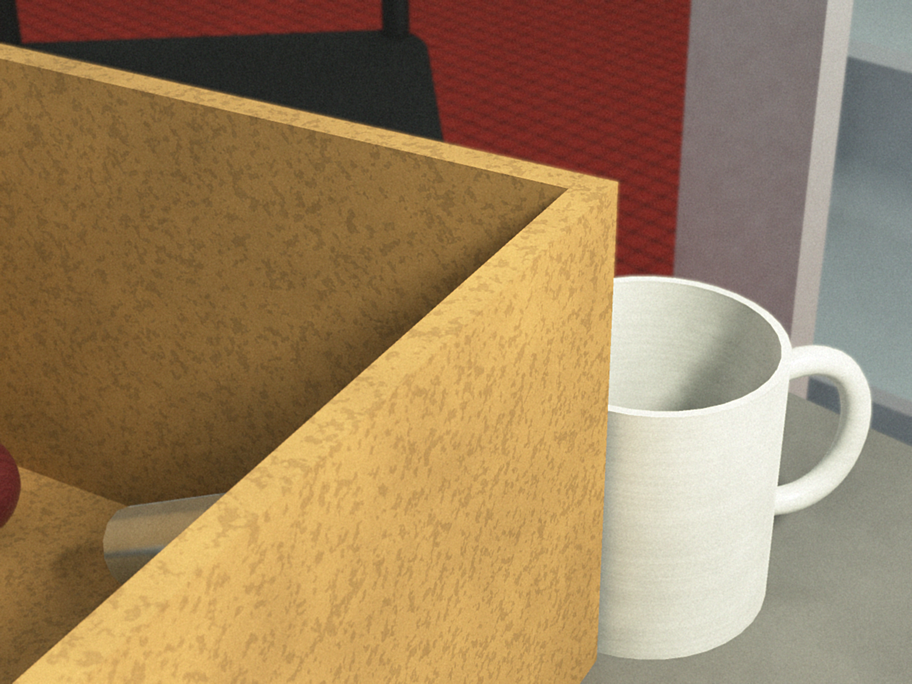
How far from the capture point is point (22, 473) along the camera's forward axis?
62.2cm

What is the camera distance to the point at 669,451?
0.494 meters

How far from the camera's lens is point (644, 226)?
7.519ft

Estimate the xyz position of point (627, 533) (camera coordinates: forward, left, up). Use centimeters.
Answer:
(51.1, -5.3, -5.9)

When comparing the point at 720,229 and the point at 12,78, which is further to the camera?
the point at 720,229

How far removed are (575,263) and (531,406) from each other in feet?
0.129

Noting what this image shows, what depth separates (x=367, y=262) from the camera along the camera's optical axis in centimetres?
49.2

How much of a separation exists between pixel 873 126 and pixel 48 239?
3.800ft

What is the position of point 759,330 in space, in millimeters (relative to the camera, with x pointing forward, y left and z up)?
(541, -99, 4)

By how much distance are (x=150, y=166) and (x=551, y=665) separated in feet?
0.645

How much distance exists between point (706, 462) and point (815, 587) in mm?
96

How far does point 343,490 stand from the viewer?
35.1cm

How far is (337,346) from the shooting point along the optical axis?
0.514 metres

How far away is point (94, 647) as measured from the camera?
11.44 inches

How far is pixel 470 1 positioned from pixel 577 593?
8.731ft

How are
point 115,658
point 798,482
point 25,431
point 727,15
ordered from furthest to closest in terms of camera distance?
point 727,15, point 25,431, point 798,482, point 115,658

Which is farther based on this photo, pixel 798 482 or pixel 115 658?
pixel 798 482

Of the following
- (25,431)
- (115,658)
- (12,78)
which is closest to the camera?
(115,658)

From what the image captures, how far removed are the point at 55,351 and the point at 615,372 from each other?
0.196m

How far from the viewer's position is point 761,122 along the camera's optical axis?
3.544ft

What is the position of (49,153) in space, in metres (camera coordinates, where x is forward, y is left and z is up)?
(0.538, 0.131, 0.061)

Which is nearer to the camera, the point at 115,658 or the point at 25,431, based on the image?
the point at 115,658

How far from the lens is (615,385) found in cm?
57.9
